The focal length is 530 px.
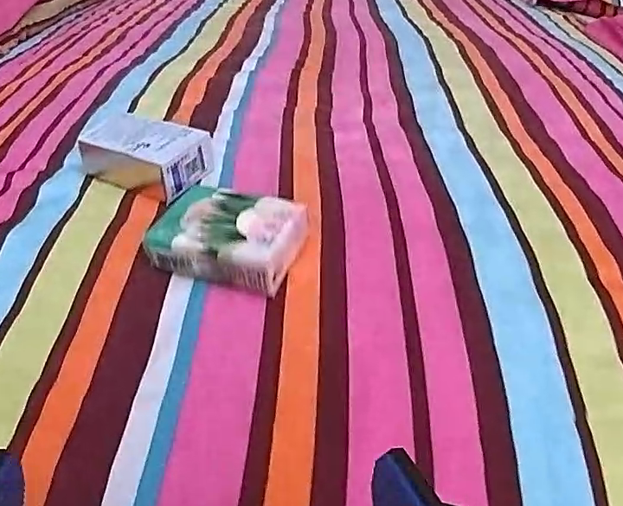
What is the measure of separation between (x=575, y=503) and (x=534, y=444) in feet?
0.101

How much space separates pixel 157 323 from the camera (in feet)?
0.791

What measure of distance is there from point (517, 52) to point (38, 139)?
0.538 meters

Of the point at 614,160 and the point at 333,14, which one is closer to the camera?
the point at 614,160

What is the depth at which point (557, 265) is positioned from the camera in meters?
0.274

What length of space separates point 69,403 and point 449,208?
23.3 centimetres

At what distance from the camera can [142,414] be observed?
0.200 metres

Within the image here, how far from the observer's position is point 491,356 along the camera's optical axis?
22.5 cm

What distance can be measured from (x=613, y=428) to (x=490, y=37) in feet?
1.848

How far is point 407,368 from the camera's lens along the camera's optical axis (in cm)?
22.1

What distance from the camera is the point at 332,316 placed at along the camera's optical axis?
0.244 meters

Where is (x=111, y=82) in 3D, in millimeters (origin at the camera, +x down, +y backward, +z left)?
(-177, -488, 193)

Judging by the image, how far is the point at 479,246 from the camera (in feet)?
0.935

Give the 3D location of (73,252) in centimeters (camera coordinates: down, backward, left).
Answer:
(-0.2, -28.2, 13.5)

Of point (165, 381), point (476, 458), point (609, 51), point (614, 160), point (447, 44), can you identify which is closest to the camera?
point (476, 458)

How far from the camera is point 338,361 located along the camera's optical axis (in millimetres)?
224

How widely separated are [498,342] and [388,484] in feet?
0.478

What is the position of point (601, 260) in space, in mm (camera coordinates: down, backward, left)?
(0, -279, -172)

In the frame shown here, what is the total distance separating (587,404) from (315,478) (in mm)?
125

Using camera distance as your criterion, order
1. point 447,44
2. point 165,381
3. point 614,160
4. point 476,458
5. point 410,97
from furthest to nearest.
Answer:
point 447,44, point 410,97, point 614,160, point 165,381, point 476,458

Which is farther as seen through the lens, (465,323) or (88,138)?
(88,138)

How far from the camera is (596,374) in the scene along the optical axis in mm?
216

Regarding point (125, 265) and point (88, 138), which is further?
point (88, 138)
